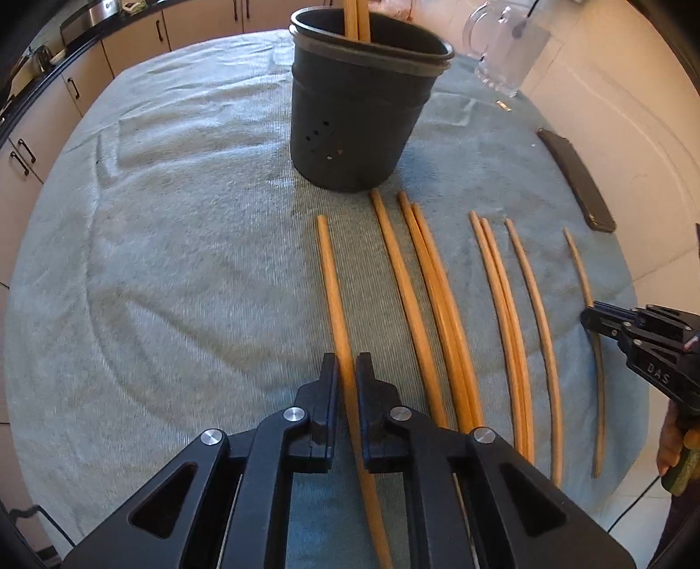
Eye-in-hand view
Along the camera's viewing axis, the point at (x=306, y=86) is ten centimetres out.
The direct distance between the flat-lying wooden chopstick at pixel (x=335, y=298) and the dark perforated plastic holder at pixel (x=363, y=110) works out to ten centimetres.
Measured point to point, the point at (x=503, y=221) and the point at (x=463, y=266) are seven centimetres apart.
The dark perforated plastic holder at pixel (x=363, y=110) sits ten centimetres from the camera.
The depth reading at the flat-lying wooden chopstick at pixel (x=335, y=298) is fourteen centimetres.
